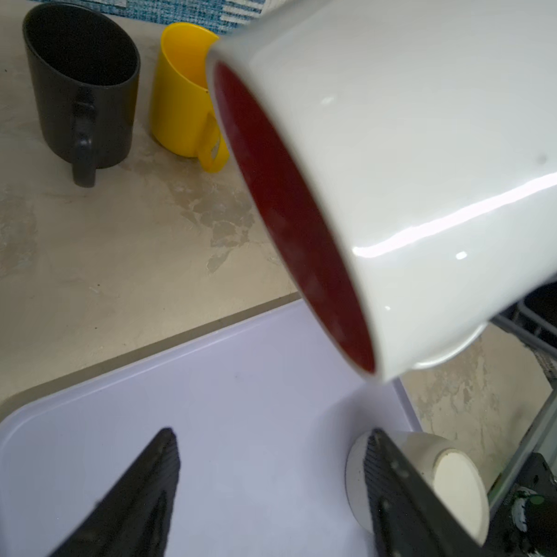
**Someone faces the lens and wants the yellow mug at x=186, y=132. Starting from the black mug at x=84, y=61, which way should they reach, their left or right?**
left

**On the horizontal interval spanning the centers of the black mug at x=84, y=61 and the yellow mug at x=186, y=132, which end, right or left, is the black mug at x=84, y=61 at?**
left

